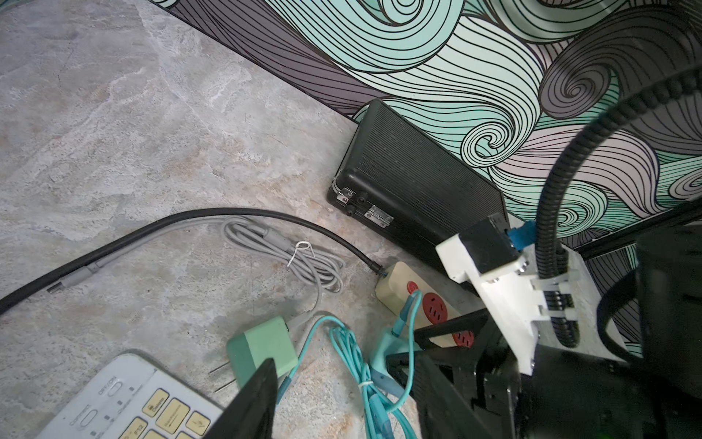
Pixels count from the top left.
The fingertips would draw level with the beige power strip after a forward move of 17.0cm.
The fingertips would draw level with the green charger after a forward move of 7.2cm.
The green charger is positioned to the gripper's left.
To be in line with the beige power strip, the fingertips should slide 6.8cm to the right.
